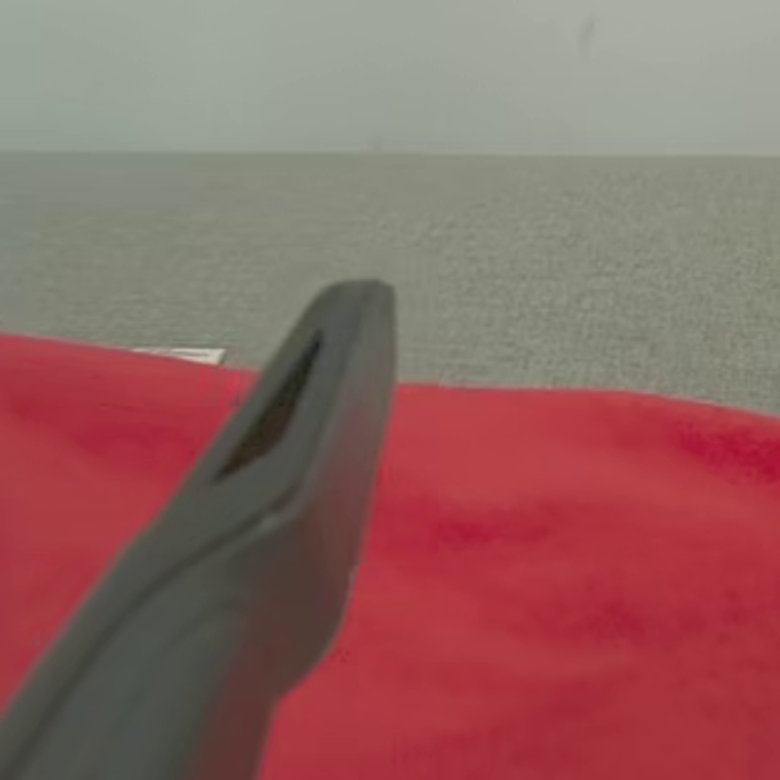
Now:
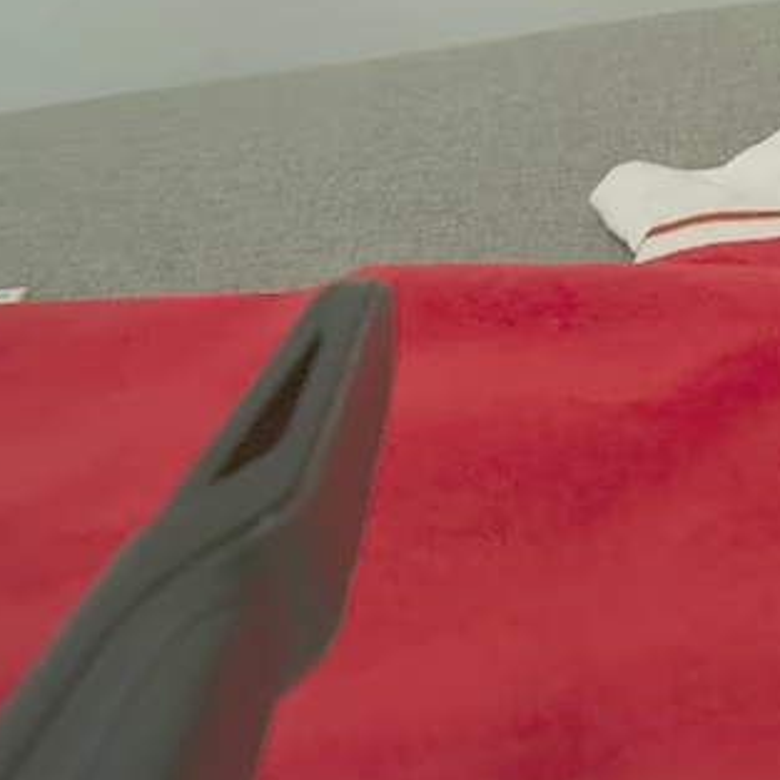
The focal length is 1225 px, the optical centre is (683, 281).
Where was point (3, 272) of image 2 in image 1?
[205, 329]
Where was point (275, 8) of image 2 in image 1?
[455, 84]
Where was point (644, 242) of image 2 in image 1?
out of view
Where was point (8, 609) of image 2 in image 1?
hidden
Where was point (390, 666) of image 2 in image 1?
out of view
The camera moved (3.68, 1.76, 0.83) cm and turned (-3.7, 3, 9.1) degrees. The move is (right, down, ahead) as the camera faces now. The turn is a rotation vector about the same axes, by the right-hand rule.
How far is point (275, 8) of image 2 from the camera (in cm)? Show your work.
Same point in image 1: (455, 84)
Lens distortion: small
Corrected for the turn = (455, 84) rotated by (3.7, -3, -9.1) degrees = (350, 44)
Shift in x = 350 - 275 = 75 px
Pixels from centre = 350 - 683 = -333 px
Depth = (focal length * move right - pixels from centre * move ahead) / shift = (1225 * 3.68 - (-333) * 0.83) / 75 = (4508 - (-276.39)) / 75 = 4784.39 / 75 = 63.8 cm
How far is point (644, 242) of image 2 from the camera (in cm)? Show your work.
Same point in image 1: out of view, so can't triangulate
Depth by eye: about 29.9 cm
